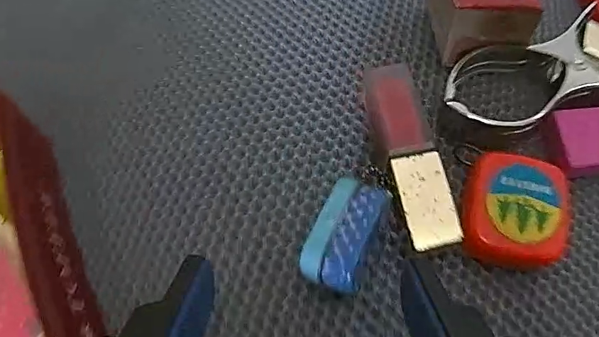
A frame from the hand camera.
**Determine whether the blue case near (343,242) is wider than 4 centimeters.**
no

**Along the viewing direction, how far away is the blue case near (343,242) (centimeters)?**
roughly 14.8 centimeters

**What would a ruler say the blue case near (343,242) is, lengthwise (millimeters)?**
roughly 41 millimeters

